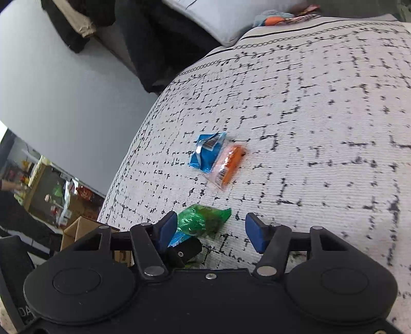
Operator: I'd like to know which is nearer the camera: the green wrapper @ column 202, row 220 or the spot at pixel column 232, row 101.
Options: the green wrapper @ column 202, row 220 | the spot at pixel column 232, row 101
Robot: the green wrapper @ column 202, row 220
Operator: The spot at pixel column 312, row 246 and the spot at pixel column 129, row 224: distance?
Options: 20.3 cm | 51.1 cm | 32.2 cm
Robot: 32.2 cm
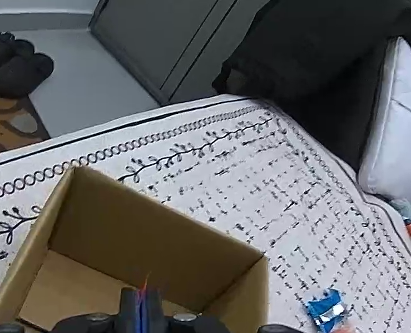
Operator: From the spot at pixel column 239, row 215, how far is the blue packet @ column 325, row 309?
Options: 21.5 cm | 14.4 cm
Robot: 14.4 cm
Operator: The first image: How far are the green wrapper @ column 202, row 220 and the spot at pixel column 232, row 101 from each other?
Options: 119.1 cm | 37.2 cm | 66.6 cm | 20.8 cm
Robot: 20.8 cm
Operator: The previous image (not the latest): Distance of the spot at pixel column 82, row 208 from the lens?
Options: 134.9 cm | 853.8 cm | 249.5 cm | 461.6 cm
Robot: 134.9 cm
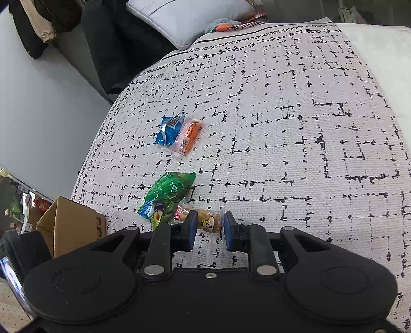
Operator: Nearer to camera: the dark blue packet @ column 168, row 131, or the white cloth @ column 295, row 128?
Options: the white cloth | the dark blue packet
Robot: the white cloth
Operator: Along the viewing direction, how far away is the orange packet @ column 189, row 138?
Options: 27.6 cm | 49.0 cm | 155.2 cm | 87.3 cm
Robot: 27.6 cm
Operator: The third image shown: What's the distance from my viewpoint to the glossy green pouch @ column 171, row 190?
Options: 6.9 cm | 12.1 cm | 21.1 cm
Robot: 21.1 cm
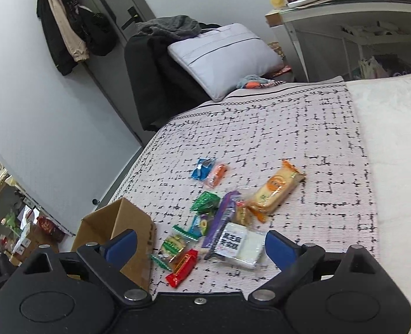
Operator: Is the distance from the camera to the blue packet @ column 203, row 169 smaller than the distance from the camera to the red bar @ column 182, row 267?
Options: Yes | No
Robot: No
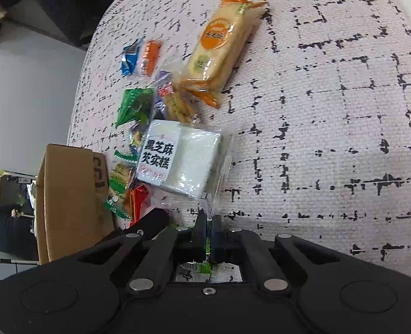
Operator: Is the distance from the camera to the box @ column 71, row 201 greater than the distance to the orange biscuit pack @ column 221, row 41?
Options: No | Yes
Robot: Yes
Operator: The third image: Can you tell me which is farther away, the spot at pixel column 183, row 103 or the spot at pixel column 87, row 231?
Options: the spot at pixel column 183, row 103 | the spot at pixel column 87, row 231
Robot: the spot at pixel column 183, row 103
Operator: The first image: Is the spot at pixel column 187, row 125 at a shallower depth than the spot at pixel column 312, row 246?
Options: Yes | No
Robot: No
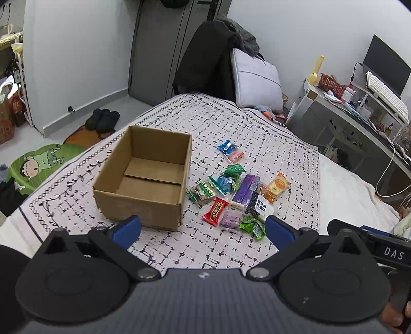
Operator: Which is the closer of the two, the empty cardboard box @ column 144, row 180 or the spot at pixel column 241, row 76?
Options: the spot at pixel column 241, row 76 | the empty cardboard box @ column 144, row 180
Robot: the empty cardboard box @ column 144, row 180
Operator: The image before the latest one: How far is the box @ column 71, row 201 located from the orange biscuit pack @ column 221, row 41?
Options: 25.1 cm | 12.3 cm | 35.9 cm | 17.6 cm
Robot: 25.1 cm
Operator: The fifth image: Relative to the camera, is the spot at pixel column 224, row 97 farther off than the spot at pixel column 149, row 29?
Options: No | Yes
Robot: No
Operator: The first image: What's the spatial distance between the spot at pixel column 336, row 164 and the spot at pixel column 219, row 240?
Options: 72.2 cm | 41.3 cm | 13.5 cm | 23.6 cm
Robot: 13.5 cm
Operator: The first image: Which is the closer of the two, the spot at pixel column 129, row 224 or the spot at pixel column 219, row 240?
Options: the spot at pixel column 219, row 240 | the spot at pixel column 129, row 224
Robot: the spot at pixel column 219, row 240
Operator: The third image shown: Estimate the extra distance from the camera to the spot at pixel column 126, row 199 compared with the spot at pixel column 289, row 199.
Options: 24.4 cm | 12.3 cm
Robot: 12.3 cm
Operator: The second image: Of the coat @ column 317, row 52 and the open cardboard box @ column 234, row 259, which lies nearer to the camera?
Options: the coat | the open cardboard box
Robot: the open cardboard box
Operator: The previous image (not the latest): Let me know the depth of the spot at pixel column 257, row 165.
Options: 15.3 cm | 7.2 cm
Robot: 15.3 cm
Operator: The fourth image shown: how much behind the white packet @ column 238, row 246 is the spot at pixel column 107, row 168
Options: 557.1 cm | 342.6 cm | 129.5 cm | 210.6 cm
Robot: 129.5 cm
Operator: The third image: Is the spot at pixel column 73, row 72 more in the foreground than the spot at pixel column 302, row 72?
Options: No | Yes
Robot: No
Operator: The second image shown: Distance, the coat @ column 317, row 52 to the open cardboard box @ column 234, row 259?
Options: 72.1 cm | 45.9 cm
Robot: 45.9 cm
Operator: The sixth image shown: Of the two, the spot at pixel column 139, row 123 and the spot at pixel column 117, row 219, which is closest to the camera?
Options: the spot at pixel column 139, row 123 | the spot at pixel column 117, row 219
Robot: the spot at pixel column 117, row 219
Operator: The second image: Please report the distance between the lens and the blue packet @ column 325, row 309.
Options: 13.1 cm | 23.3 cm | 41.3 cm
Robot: 41.3 cm
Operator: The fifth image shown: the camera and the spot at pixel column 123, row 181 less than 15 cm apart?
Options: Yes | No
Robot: No
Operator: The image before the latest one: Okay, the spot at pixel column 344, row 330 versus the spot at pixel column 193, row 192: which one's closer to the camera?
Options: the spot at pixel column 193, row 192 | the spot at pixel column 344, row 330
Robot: the spot at pixel column 344, row 330
